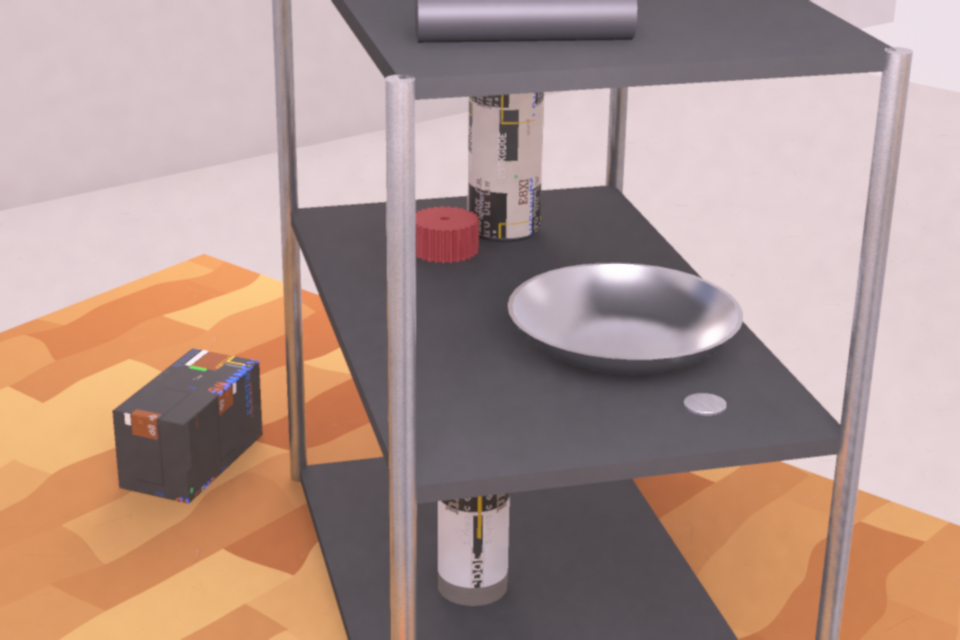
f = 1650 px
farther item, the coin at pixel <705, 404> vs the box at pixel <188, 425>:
the box
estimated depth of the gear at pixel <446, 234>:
114.0 centimetres
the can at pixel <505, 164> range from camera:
115.3 centimetres
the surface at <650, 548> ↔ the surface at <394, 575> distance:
38.5 centimetres
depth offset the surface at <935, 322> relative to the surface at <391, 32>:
299.7 centimetres
